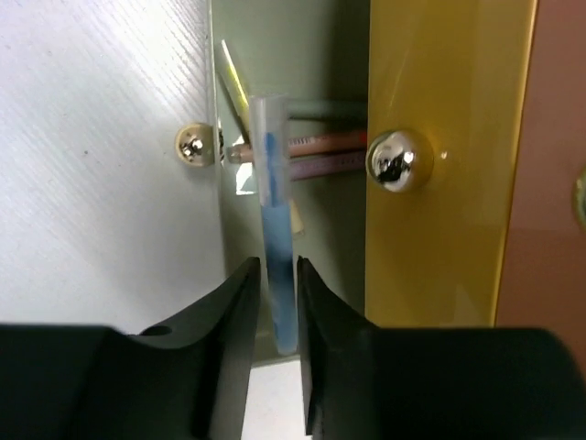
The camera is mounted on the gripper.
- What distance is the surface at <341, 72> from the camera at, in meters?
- That's 0.216 m.
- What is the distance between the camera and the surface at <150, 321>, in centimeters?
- Roughly 25.6 cm from the viewpoint.
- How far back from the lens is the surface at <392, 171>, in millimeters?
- Looks like 120 mm.
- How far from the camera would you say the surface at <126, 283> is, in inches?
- 9.6 in, roughly.
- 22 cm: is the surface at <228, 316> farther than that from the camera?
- No
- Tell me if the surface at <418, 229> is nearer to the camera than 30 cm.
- Yes
